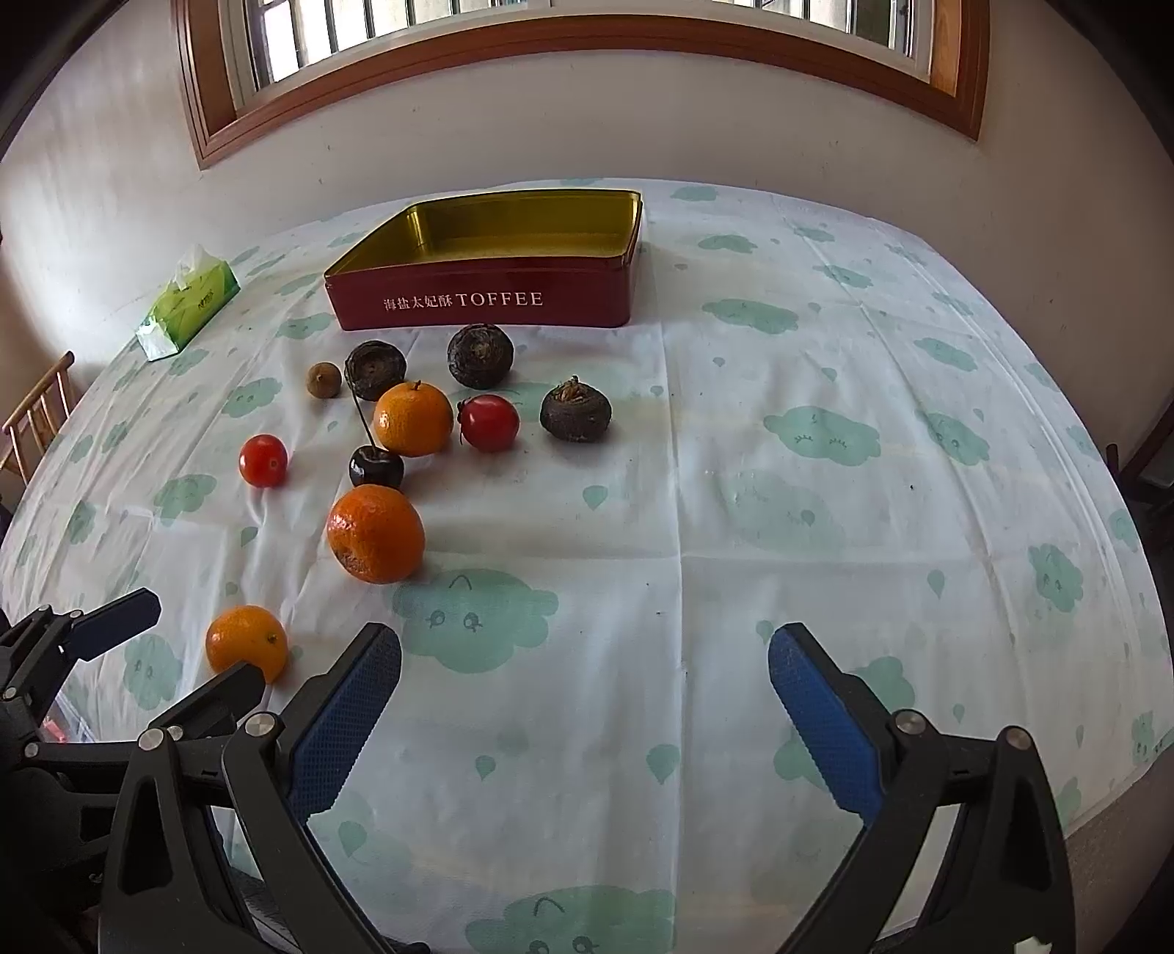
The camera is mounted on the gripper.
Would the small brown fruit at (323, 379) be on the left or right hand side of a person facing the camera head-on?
right
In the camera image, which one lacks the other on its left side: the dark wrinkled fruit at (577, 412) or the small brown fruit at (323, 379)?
the small brown fruit
